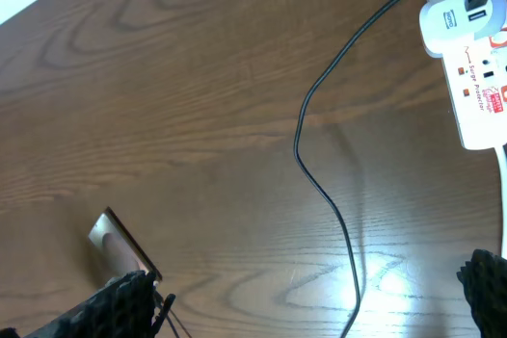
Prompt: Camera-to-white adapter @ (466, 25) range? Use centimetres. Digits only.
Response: 27.7

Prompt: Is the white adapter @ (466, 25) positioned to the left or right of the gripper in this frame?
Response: right

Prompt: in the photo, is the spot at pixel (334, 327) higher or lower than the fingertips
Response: lower

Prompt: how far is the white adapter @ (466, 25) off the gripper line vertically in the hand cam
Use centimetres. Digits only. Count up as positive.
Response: 7.5

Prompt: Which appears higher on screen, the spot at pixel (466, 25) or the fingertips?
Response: the spot at pixel (466, 25)

